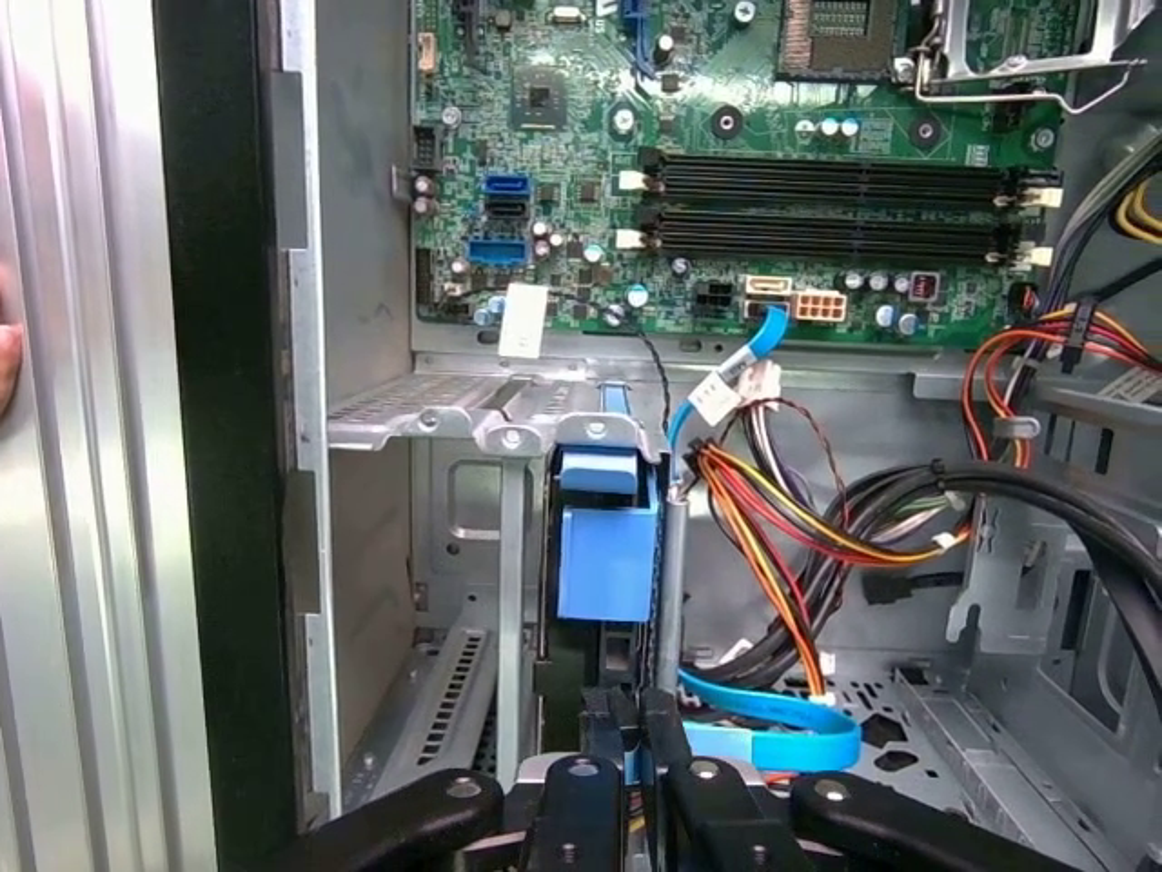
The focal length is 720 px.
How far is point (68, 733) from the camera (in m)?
0.358
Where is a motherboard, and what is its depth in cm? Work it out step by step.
Location: (683, 164)
Opposite edges: (411, 168), (1055, 175)
Size in the image = √((1055 - 411)² + (175 - 168)²) = 644 px
Actual size ≈ 24.1 cm
Depth = focal length × actual size / size in the image = 720 × 24.1 / 644 = 26.9 cm
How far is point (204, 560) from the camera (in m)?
0.148
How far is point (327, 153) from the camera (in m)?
0.210
